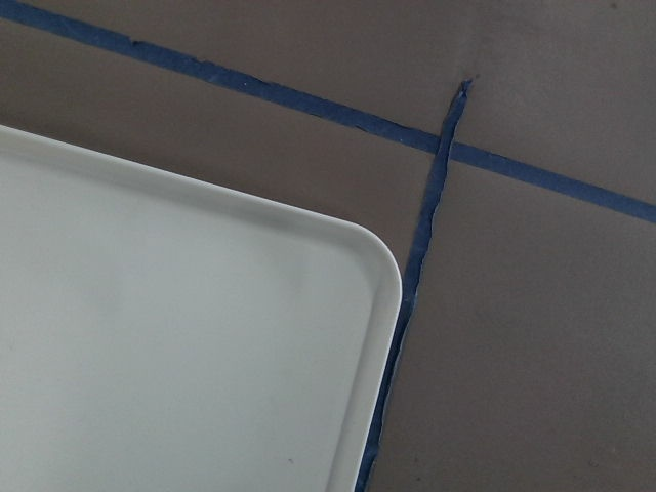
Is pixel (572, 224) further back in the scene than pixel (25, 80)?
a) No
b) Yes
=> b
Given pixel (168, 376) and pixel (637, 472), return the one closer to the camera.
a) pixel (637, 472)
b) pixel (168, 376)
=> b
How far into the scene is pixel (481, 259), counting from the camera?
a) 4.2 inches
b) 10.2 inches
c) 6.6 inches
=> b
